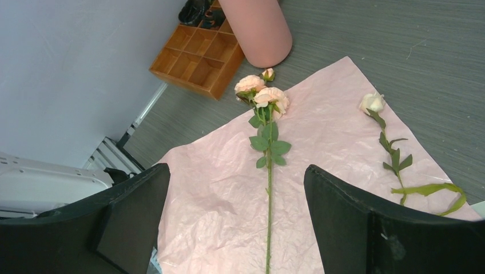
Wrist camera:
Suppose the picture is drawn on a screen starting at its top row. Which shows up first, the cream rose @ (271, 94) or the vase? Format: JSON
=> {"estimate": "the vase"}
If your eyes travel up the frame, which of the cream rose @ (271, 94) or the vase is the final one they meet? Format: JSON
=> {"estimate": "the vase"}
